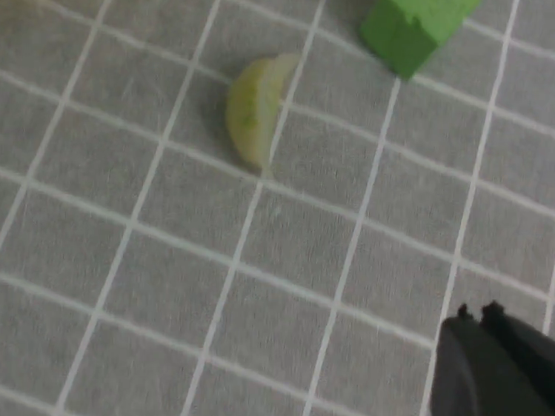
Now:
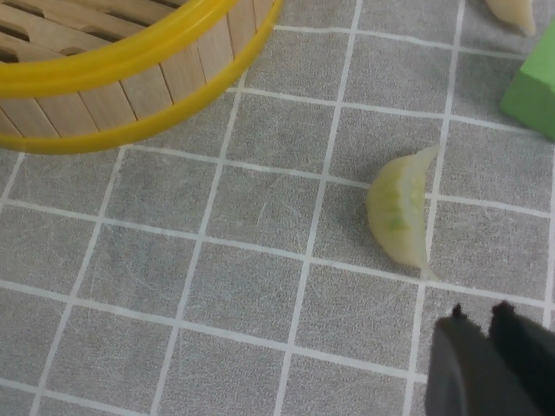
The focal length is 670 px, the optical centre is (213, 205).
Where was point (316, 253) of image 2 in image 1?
[172, 137]
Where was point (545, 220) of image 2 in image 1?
[374, 144]
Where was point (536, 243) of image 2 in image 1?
[362, 163]
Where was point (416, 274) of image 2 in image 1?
[258, 173]
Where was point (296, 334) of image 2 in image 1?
[140, 211]
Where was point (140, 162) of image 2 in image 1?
[12, 6]
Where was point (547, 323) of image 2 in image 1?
[358, 234]
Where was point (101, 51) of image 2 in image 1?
out of view
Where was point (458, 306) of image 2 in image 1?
[285, 204]
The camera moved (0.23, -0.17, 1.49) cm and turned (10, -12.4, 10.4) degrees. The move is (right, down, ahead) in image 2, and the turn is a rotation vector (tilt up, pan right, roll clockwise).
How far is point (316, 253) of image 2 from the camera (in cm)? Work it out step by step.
Same point in image 1: (172, 137)
Lens distortion: small
With the camera's turn undone = (172, 137) rotated by (-10, 12.4, -10.4) degrees = (316, 249)
Parallax in y = 249 - 253 = -4 px, too small to triangulate
Depth by eye ≈ 29.6 cm
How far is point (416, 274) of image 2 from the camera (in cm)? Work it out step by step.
Same point in image 1: (258, 173)
Lens distortion: small
With the camera's turn undone = (258, 173) rotated by (-10, 12.4, -10.4) degrees = (412, 270)
Parallax in x = 412 - 416 = -4 px, too small to triangulate
Depth by eye ≈ 28.7 cm
